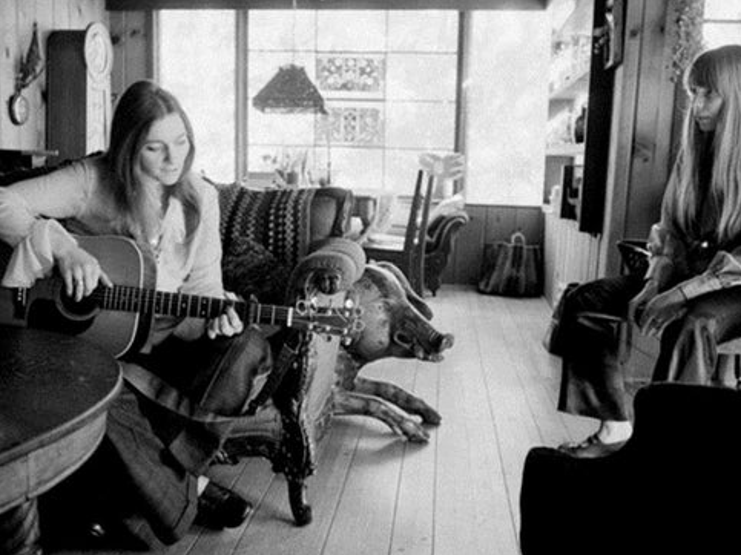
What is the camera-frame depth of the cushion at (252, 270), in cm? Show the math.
Opposite edges: (221, 269), (292, 269)
Real span parallel to the image plane: about 24.1 cm
Span in pixels = 292 - 221 = 71 px
Focal length: about 730 px
Depth = focal length * real span / span in pixels = 730 * 24.1 / 71 = 247.8 cm
